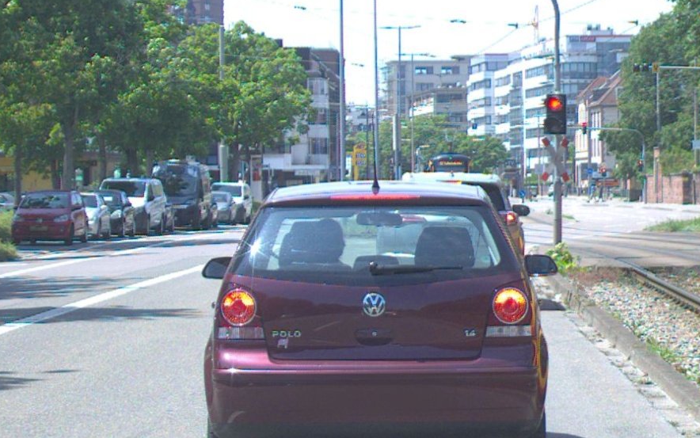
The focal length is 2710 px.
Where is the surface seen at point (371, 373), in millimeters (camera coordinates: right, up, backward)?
(98, -684, -12080)

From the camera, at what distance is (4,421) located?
16780mm

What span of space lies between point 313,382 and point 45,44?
58.8 m

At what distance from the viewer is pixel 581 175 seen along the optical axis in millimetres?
49631

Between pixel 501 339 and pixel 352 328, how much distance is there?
672 mm

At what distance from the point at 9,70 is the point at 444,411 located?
59319 mm

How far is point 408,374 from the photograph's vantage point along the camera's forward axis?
39.5 feet

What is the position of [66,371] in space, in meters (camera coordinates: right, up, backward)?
(-2.20, -1.17, -21.17)

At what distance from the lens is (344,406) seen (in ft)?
39.6

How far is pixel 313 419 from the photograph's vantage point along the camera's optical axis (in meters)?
12.1

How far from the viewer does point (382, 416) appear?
39.5ft

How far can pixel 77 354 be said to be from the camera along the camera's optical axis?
23065 mm

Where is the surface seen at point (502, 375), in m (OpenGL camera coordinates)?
(0.68, -0.70, -12.18)

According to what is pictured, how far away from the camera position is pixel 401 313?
39.7 feet

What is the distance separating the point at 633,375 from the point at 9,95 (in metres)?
51.2

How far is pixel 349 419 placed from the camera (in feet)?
39.7
